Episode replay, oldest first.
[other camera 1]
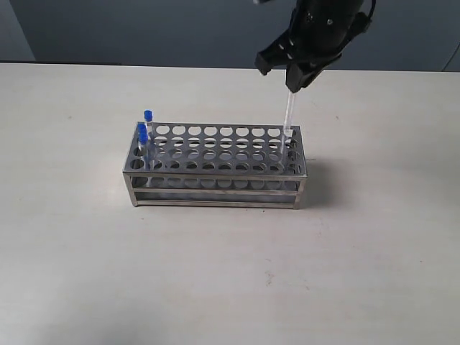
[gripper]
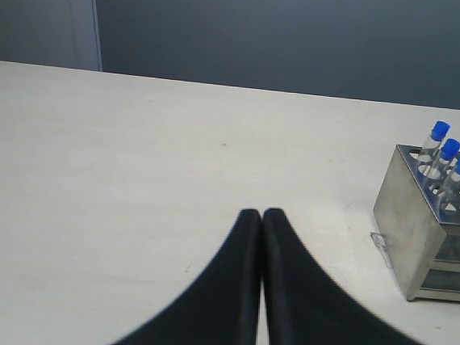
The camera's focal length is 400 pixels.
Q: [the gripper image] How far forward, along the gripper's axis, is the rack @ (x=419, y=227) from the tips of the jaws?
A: Roughly 19.0 cm.
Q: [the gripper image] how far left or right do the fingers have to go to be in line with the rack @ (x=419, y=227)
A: 13.7 cm to the right.
